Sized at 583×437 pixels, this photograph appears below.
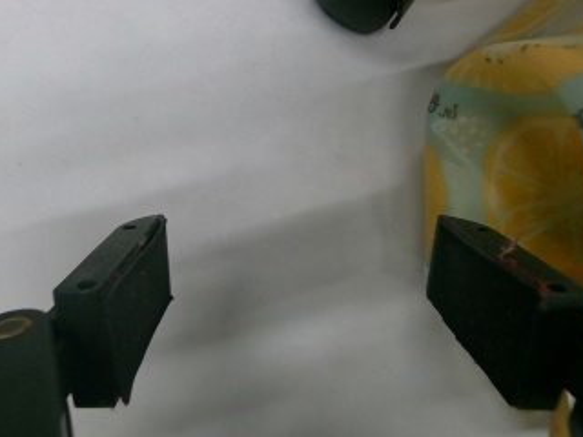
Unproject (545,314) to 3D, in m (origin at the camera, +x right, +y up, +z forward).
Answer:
(0.041, -0.016, 0.067)

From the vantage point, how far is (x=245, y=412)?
0.414ft

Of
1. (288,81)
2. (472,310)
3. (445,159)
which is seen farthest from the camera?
(288,81)

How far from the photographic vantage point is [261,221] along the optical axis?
0.132 metres

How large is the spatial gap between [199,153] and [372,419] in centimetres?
10.5

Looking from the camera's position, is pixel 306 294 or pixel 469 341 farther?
pixel 306 294

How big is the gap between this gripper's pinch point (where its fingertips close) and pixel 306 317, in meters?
0.031

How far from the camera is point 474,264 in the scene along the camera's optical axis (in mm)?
81

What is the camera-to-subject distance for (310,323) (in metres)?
0.131

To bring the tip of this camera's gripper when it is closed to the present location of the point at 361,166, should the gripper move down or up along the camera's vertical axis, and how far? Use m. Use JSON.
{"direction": "up", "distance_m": 0.025}

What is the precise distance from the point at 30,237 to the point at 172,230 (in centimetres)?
4.6

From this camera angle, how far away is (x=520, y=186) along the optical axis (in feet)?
0.359

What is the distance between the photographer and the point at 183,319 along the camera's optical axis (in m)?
0.126

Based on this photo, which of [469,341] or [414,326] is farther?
[414,326]

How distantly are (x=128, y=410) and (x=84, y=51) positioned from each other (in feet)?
0.392

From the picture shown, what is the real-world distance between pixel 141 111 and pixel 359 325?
0.335ft

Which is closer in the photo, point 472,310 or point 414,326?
point 472,310

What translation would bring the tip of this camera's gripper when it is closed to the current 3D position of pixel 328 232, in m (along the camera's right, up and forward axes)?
(0.011, 0.003, 0.020)

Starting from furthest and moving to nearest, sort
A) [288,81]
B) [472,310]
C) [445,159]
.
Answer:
1. [288,81]
2. [445,159]
3. [472,310]

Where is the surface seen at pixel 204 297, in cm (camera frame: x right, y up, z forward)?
(-2.8, -2.6, 12.7)

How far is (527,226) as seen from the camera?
110 millimetres

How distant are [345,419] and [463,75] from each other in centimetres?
10.9

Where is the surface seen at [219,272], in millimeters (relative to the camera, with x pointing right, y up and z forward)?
(-24, -18, 129)

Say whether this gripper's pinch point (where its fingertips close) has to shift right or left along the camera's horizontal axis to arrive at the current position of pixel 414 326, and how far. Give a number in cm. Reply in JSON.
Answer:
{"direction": "right", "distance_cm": 4.0}

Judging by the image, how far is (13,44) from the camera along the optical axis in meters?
0.126

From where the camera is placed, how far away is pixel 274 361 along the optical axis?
12.9 centimetres

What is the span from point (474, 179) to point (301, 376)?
0.080 meters
